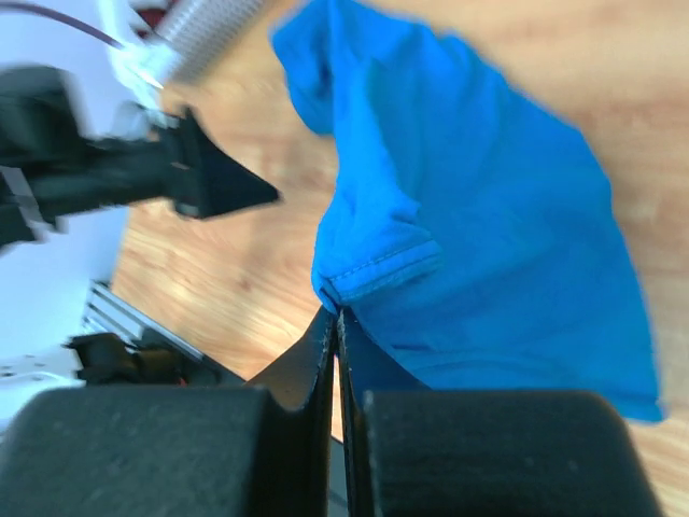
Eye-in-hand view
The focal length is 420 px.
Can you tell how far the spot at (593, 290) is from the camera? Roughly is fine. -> 304 millimetres
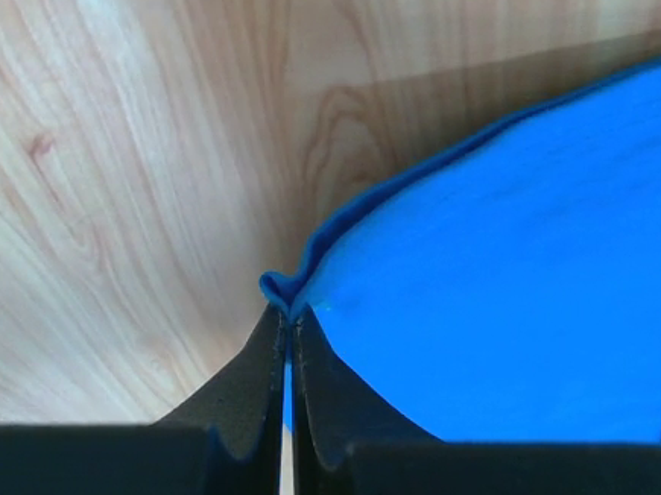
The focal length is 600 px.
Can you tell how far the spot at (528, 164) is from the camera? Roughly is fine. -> 172 millimetres
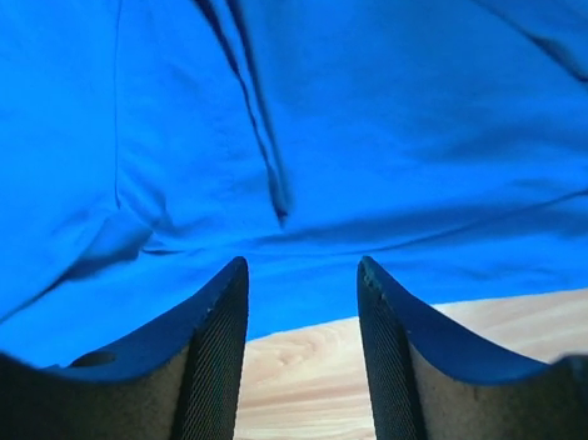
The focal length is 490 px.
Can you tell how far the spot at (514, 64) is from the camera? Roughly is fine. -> 138 millimetres
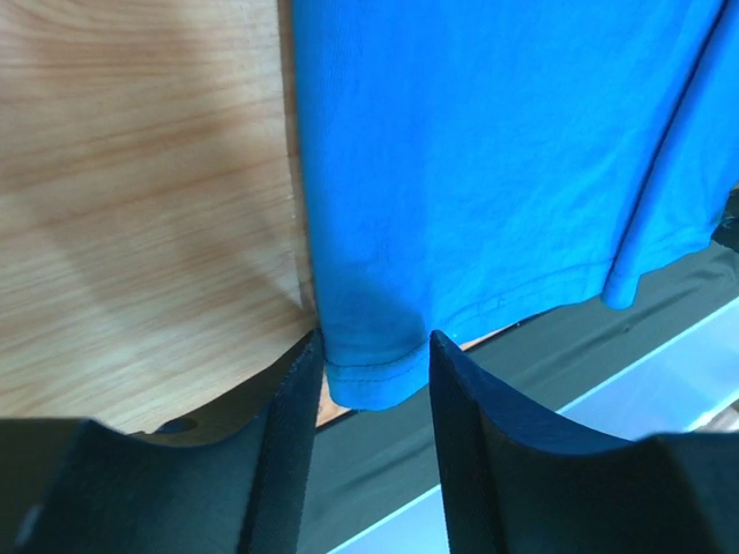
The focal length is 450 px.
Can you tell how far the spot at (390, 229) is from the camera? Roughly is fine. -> 127 millimetres
